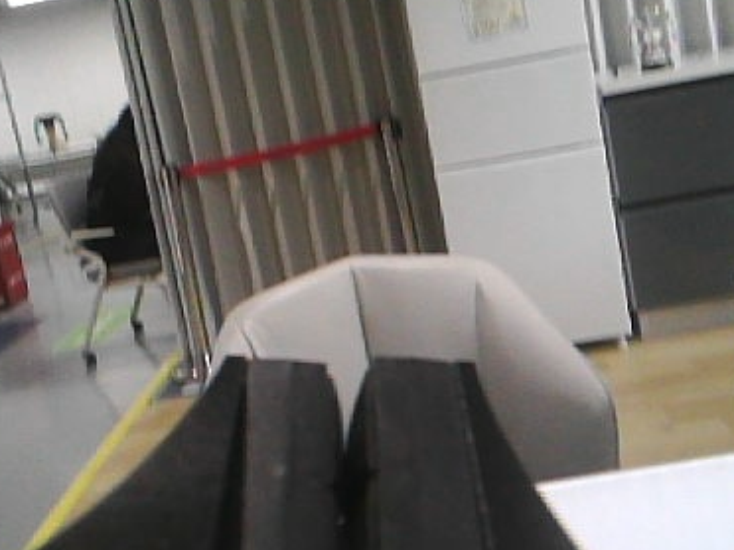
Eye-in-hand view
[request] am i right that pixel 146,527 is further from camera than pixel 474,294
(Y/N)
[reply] N
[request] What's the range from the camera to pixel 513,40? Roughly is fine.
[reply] 3339 mm
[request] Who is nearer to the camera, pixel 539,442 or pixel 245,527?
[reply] Pixel 245,527
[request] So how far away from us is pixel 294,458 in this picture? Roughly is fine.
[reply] 98 mm
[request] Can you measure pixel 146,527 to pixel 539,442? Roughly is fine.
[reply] 1085 mm
